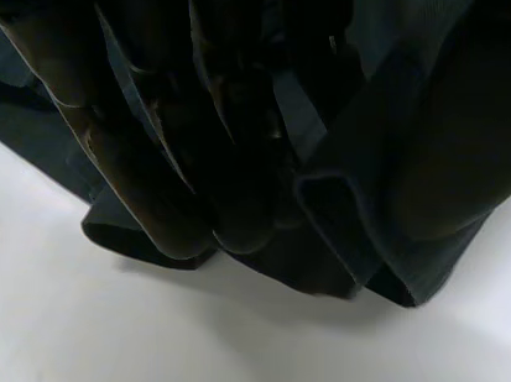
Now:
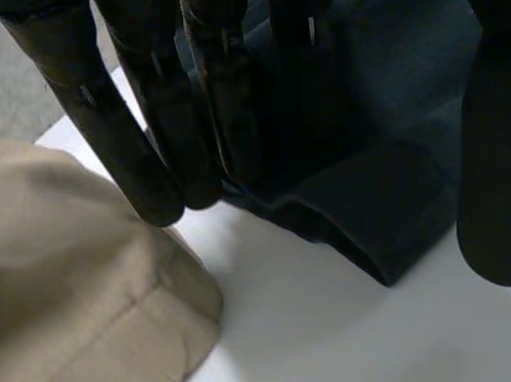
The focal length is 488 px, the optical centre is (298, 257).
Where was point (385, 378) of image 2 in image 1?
[77, 260]
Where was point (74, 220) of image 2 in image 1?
out of view
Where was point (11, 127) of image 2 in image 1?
out of view
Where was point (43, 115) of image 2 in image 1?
out of view
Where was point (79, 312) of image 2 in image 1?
out of view
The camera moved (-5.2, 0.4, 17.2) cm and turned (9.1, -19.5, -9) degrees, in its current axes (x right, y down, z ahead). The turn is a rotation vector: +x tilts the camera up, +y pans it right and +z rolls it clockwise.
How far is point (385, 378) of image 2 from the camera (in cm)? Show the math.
In image 1: (77, 260)
Lens distortion: small
Without the rotation = (77, 260) rotated by (-9.1, 19.5, 9) degrees = (251, 315)
Disparity in x = 251 - 385 = -134 px
Pixels from centre = 251 - 298 = -47 px
Depth = (focal length · move right - pixels from centre · move ahead) / disparity = (488 · (-5.2) - (-47) · 17.2) / (-134) = (-2537.6 - (-808.4)) / (-134) = -1729.2 / (-134) = 12.9 cm
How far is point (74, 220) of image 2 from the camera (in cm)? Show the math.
In image 1: out of view, so can't triangulate
Estimated depth ≈ 13.8 cm
